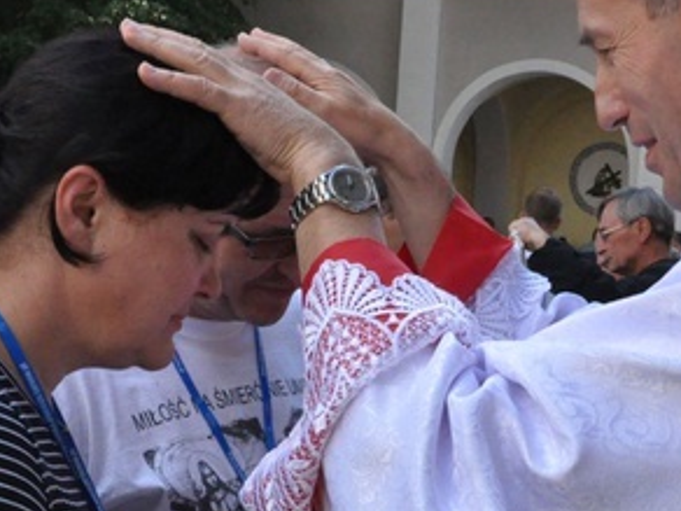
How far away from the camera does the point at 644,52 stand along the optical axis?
2050mm

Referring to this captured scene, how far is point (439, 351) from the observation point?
5.89 feet

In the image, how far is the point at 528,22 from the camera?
22529 millimetres

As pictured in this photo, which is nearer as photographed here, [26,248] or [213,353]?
[26,248]

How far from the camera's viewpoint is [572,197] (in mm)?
24662

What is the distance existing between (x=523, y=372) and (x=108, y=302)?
41cm

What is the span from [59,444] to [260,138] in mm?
372

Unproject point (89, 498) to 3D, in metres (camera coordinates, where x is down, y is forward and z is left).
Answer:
(0.23, 1.69, 0.24)

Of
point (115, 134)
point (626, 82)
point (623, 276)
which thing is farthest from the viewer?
point (623, 276)

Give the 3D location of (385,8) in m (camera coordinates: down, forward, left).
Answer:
(-3.06, 22.77, -0.55)

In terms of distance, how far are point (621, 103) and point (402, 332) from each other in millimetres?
465

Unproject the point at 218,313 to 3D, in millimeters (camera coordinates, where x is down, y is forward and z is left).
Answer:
(76, 2360, 160)

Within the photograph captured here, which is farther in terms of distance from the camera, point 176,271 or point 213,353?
point 213,353

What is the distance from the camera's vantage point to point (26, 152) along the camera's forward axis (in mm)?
1750

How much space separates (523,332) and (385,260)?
751 millimetres

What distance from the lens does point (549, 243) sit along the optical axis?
7028mm

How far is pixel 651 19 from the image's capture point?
203 cm

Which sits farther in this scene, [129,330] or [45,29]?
[45,29]

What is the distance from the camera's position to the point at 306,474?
1802 mm

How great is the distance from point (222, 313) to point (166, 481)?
0.25 metres

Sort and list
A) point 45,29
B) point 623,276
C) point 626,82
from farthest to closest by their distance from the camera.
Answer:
point 45,29, point 623,276, point 626,82

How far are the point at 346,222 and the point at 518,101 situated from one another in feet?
76.0

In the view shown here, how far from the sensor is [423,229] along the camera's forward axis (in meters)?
2.52
